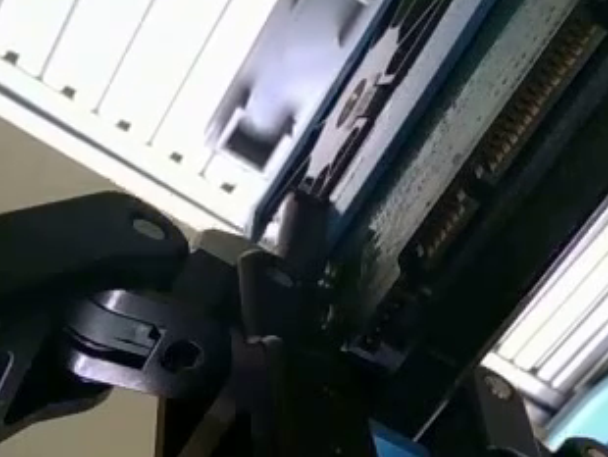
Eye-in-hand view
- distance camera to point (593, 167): 11.0 centimetres
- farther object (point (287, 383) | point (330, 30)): point (330, 30)
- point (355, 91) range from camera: 19.0 centimetres
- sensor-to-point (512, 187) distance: 11.3 centimetres
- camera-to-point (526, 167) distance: 11.2 centimetres
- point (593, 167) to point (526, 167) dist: 0.9 centimetres
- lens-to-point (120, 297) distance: 10.6 centimetres
